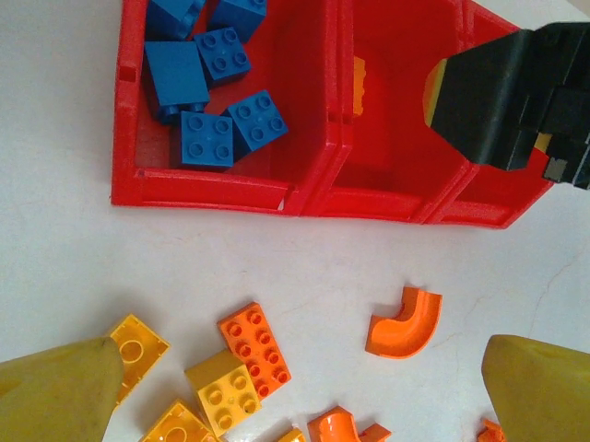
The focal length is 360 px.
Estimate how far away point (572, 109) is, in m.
0.145
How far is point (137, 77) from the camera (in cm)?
16.5
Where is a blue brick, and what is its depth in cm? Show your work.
Location: (172, 62)
Edges: (165, 42), (182, 110)
Span in pixels = sqrt((182 - 165)**2 + (110 - 42)**2) = 70 px
Physical span ~ 4.1 cm
Depth = focal length * physical span / span in pixels = 360 * 4.1 / 70 = 21.1 cm
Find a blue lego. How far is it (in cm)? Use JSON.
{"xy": [226, 62], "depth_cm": 24.3}
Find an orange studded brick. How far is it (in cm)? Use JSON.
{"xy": [244, 329], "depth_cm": 25.2}
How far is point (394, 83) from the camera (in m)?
0.336
